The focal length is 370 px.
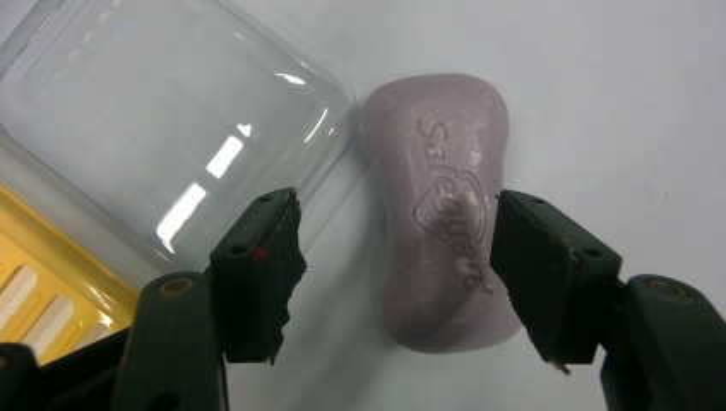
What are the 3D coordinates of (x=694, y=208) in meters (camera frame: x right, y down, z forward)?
(0.132, 0.001, 0.146)

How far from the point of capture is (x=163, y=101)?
14.7 centimetres

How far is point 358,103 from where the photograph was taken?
14.8 cm

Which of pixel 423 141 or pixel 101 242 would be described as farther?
pixel 101 242

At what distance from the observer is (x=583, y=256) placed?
0.223 feet

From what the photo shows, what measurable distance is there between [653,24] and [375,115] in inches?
4.96

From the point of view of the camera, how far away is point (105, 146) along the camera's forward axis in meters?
0.146

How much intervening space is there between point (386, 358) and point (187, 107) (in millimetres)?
126

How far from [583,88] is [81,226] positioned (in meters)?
0.204

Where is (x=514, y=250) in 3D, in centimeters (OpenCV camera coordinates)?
(3.6, 1.1, 8.7)

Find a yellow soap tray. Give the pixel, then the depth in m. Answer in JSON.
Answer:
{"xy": [52, 290], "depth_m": 0.133}

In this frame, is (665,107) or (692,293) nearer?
(692,293)

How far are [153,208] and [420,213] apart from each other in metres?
0.104

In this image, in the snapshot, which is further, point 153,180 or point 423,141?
point 153,180

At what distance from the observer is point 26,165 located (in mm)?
144

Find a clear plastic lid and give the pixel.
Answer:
(172, 120)

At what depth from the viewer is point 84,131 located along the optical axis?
0.146 m

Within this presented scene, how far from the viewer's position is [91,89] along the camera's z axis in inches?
5.79

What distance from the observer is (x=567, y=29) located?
0.493 feet
